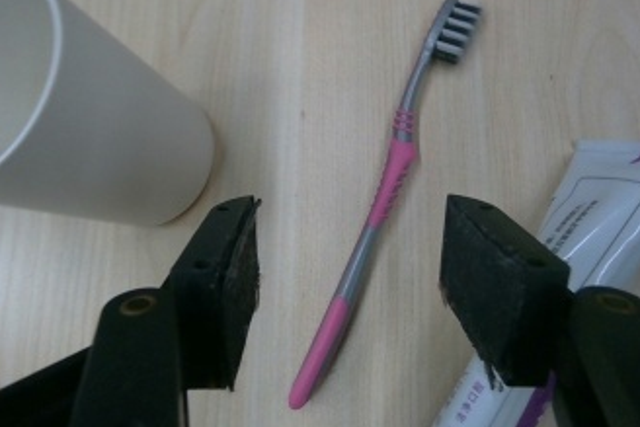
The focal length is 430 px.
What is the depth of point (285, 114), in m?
0.201
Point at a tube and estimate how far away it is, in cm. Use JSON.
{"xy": [633, 182], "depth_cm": 12.9}
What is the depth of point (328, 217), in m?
0.185
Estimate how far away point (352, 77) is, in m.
0.195
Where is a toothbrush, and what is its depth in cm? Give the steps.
Pixel: (457, 18)
Edges: (291, 405), (462, 5)
Size in the image = √((462 − 291)² + (405 − 5)²) = 435 px
Physical size ≈ 17.7 cm
Distance = focal length × physical size / size in the image = 430 × 17.7 / 435 = 17.5 cm
